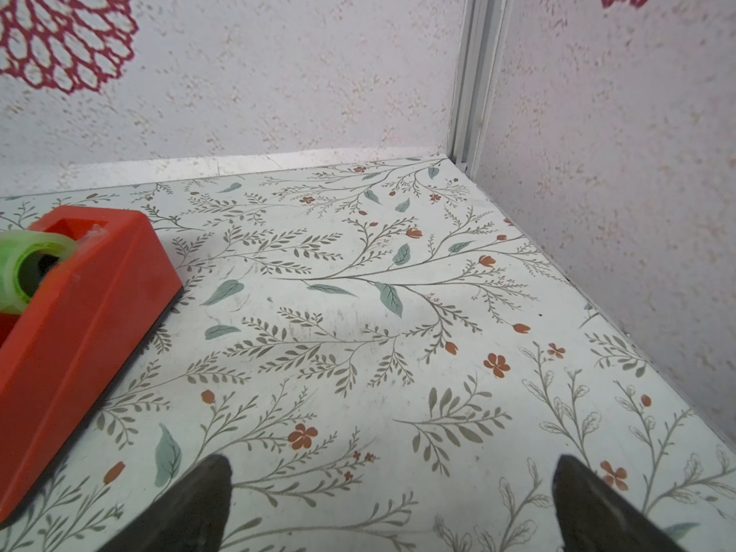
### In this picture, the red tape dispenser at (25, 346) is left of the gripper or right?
Left!

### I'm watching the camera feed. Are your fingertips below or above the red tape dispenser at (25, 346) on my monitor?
In the image, the fingertips are below the red tape dispenser at (25, 346).

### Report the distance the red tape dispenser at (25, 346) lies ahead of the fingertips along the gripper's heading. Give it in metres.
It's 0.062 m.

